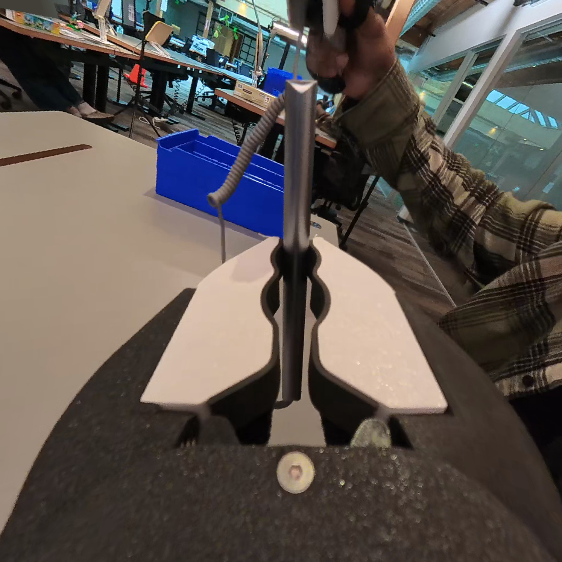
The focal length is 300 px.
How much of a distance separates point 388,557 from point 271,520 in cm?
1.7

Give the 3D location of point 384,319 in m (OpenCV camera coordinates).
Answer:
(0.029, 0.010, 0.084)

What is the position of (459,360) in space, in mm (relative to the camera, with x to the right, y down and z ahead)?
(44, 19, 72)

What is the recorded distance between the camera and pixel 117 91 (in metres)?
3.771

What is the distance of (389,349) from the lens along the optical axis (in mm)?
75

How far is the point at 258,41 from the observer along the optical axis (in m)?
2.106

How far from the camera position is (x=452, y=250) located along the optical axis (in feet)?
1.508

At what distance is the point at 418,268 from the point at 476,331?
2.878m

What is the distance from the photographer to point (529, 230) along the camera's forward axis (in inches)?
15.04

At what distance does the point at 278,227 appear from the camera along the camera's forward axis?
0.597 metres

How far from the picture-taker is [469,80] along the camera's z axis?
13.474 feet

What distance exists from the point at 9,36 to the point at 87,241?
253.1 centimetres

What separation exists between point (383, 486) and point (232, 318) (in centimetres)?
5.2

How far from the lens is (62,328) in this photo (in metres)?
0.301

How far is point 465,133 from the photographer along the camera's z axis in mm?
3619

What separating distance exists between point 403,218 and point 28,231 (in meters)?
4.550

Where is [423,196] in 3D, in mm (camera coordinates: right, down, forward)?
(212, -126, 427)

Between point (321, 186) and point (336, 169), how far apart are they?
0.185 metres
